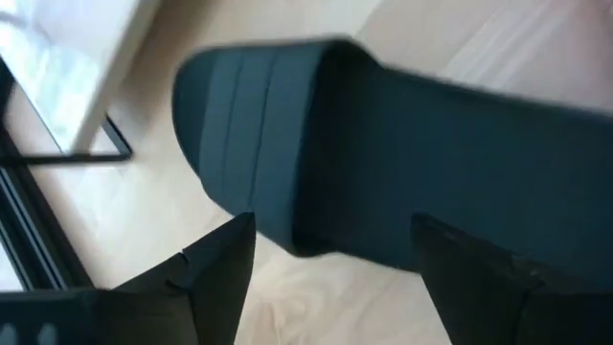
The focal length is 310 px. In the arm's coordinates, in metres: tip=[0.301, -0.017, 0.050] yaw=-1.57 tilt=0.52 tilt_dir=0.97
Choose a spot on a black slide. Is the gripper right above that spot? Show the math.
Black slide: at (384, 172)
Spot straight below the gripper: (369, 209)
Gap right in the image ≈ 0.007 m
Gap up in the image ≈ 0.017 m
Image right, in the arm's axes = (cos(yaw), sin(yaw)) = (cos(-1.57), sin(-1.57)) = (0.001, -1.000)
Image up, in the arm's axes = (-sin(yaw), cos(yaw)) = (1.000, 0.001)
Move = gap right * image right + gap up * image up = 0.007 * (0.001, -1.000) + 0.017 * (1.000, 0.001) = (0.017, -0.007) m
Target = tip + move = (0.301, -0.017) + (0.017, -0.007) = (0.318, -0.024) m
Length of the move = sqrt(0.017^2 + (-0.007)^2) = 0.018 m
Lined up (within 0.02 m)? 0.018 < 0.02, so yes
